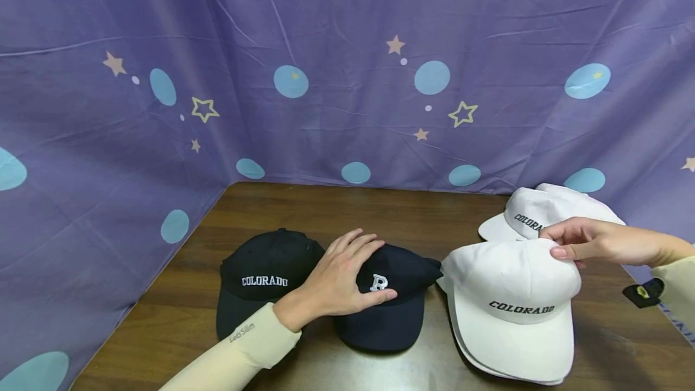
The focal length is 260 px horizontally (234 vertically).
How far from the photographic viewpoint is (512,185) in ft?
2.411

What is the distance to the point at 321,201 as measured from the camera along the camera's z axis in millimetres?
745

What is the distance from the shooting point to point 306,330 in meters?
0.459

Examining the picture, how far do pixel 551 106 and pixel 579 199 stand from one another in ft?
0.807

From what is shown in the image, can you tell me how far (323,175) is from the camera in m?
0.772

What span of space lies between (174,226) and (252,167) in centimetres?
27.2

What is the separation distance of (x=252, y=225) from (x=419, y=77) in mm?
549

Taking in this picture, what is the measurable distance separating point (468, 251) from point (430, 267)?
0.077 metres

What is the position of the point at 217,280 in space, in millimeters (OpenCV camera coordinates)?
(-283, 194, 532)

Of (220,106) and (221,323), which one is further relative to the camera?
(220,106)

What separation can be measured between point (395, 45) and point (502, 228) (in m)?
0.525

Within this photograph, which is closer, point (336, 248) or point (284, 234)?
point (336, 248)

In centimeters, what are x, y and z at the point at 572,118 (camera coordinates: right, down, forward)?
(47.5, -18.7, 56.6)

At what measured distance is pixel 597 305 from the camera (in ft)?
1.576

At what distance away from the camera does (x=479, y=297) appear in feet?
1.374

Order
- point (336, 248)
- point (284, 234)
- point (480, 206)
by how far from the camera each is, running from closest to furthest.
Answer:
point (336, 248)
point (284, 234)
point (480, 206)

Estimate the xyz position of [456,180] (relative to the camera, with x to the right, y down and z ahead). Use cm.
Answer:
(29.6, -5.0, 75.2)

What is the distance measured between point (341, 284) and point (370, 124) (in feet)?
1.436

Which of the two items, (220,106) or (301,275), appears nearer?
(301,275)

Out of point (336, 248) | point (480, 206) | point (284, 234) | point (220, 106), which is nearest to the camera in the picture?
point (336, 248)

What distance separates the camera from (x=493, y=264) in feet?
1.274

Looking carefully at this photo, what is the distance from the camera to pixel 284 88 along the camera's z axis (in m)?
0.557

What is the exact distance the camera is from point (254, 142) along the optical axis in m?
0.701
